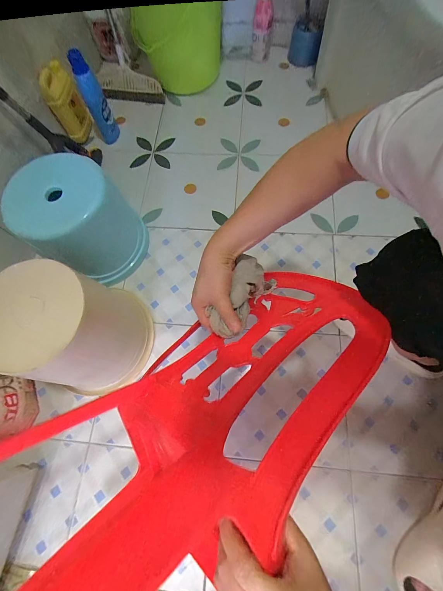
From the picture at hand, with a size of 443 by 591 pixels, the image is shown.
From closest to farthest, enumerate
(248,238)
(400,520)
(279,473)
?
(279,473), (248,238), (400,520)

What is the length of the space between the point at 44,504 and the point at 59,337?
45.0cm

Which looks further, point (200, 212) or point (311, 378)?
point (200, 212)

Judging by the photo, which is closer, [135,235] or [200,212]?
[135,235]

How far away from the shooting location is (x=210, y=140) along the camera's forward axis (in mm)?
938

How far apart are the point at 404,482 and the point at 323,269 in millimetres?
510

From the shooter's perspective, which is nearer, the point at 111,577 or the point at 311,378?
the point at 111,577

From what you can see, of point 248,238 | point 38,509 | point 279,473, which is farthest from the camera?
point 38,509

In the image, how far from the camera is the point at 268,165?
0.909m

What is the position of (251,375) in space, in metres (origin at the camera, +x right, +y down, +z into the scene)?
(0.039, 0.101, 0.327)

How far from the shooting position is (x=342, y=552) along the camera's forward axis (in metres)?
0.525

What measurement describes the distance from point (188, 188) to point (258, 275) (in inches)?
21.32

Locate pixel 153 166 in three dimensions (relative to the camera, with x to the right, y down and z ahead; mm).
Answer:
(-235, -445, 892)

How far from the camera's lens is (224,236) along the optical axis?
0.377 meters

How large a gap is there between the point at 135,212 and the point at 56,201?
8.23 inches

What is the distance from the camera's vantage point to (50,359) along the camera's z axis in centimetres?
41.6

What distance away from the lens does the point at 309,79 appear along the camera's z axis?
0.925 meters

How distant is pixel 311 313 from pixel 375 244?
48.6 cm

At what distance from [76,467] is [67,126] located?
1.038 metres

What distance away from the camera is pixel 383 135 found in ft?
0.839

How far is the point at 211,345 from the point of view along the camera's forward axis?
1.280 feet

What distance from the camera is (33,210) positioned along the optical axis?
575mm

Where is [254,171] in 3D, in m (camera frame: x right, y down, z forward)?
(0.113, -0.428, 0.890)
